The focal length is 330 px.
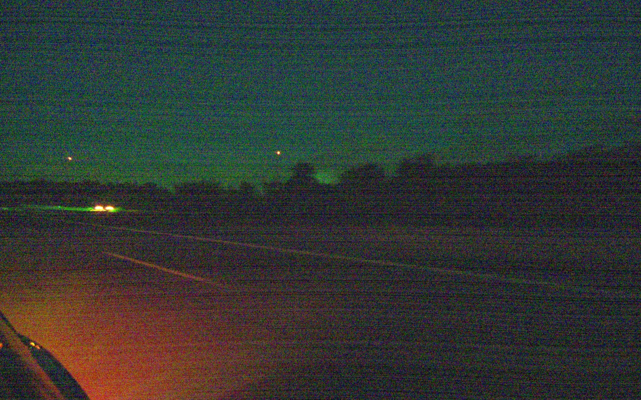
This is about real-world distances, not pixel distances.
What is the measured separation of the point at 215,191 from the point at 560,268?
56.3 m

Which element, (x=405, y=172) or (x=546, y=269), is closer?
(x=546, y=269)

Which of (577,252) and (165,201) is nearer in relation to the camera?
(577,252)

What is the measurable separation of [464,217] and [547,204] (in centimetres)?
642

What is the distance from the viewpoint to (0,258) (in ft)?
31.0

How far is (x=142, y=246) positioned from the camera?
1160cm

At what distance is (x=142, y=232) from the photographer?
1738 centimetres

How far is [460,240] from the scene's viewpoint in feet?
29.1

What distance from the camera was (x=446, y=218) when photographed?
30.4 m

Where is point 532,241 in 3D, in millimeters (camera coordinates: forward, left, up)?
(7784, -5075, -970)

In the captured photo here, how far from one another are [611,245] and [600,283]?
5.41ft

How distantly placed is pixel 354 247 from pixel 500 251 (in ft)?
13.9

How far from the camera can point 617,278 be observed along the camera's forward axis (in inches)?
242

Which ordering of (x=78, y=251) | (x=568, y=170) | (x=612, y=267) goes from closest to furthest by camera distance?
(x=612, y=267) < (x=78, y=251) < (x=568, y=170)

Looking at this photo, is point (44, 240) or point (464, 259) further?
point (44, 240)

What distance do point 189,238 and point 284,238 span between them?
13.7 feet

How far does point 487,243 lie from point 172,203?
71.4 metres

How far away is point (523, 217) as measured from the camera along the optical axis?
26088mm

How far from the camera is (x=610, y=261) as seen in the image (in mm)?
6809

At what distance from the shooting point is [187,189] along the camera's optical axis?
64215 millimetres

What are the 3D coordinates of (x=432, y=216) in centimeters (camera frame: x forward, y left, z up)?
(3263, -1148, -170)

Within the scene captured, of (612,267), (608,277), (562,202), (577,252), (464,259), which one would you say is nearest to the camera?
(608,277)

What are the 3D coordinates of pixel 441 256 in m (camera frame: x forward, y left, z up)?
(9.01, -3.40, -1.51)
